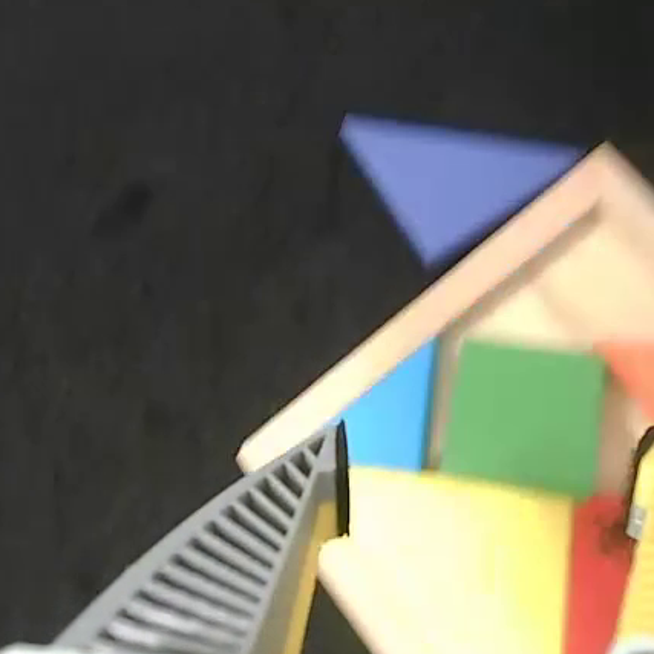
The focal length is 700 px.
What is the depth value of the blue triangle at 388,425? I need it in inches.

6.9 in

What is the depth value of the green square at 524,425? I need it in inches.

6.7 in

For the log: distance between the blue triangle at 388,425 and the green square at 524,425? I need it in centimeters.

3.4 cm

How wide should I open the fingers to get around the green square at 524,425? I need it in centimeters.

3.6 cm

